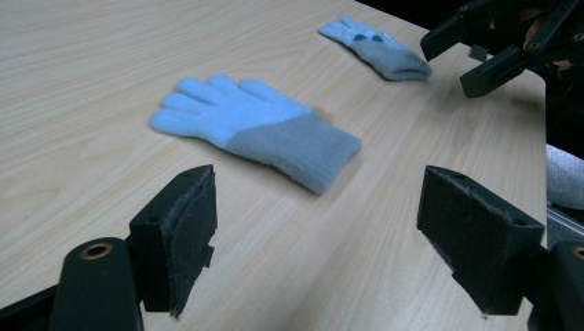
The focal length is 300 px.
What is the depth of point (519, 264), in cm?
6.7
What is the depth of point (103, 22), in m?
0.27
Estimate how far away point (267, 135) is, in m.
0.18
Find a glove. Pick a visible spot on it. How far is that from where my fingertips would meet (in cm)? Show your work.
Where the fingertips would meet: pixel (317, 185), depth ≈ 11.4 cm
Glove: pixel (241, 115), depth ≈ 20.0 cm
Forward = object depth − fingertip depth = 20.0 − 11.4 = 8.6 cm
Right of the fingertips ≈ -4.3 cm
Down from the fingertips ≈ -4.1 cm
Total distance = √(forward² + right² + down²) = √(8.6² + (-4.3)² + (-4.1)²) = 10.5 cm
